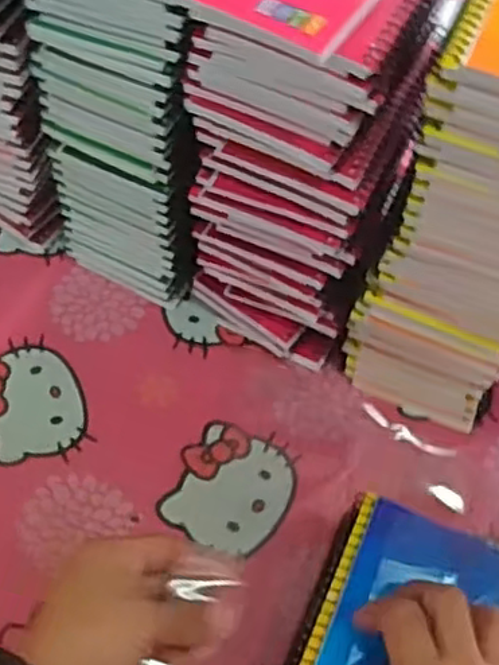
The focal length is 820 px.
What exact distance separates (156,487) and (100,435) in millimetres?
52

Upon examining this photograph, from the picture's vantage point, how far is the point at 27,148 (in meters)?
0.535

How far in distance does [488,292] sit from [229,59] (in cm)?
18.5

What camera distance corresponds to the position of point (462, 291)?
0.445 meters

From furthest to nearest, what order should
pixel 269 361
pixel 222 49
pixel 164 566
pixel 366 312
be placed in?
pixel 269 361, pixel 366 312, pixel 164 566, pixel 222 49

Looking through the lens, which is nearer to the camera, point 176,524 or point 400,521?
point 400,521

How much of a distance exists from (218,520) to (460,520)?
0.151 metres

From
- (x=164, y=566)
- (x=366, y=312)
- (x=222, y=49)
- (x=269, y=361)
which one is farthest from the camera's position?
(x=269, y=361)

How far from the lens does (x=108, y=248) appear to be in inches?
22.37

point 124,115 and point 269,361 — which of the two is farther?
point 269,361

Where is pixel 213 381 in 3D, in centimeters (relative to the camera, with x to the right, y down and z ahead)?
(-2.5, 3.3, 56.0)

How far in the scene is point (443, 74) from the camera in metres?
0.338

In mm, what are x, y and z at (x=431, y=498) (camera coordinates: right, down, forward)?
(113, 103, 521)

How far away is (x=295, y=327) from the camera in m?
0.549

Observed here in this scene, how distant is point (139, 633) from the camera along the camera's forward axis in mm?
377

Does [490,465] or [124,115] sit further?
[490,465]

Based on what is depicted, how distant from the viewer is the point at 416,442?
53.6cm

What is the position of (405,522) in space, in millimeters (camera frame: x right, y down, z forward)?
(84, 102, 452)

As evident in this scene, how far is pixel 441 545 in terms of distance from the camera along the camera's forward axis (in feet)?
1.470

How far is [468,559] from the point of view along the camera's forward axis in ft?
1.461

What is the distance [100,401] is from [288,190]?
0.685 feet

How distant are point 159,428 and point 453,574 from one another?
20.4 centimetres

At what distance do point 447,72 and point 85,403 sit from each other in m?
0.326
